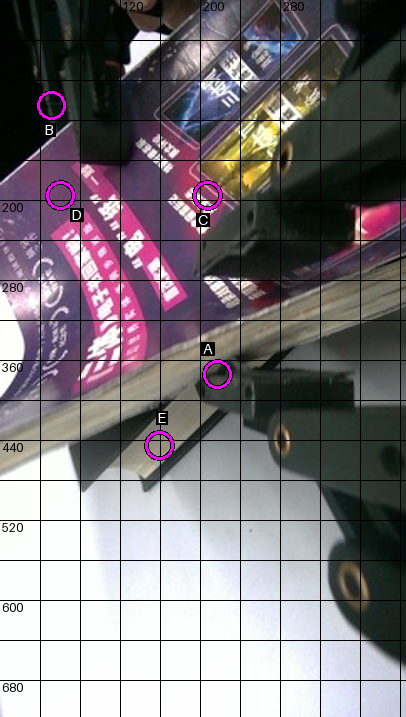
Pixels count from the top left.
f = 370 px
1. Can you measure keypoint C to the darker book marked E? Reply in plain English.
approx 0.107 m
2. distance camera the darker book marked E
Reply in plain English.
The camera is 0.156 m from the darker book marked E.
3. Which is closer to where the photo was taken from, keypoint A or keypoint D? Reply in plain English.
Keypoint A is nearer.
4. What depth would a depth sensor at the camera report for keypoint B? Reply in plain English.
Its depth is about 0.196 m.
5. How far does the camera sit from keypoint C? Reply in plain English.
I'd estimate 0.152 m.
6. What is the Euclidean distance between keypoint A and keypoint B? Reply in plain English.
Just about 0.193 m.
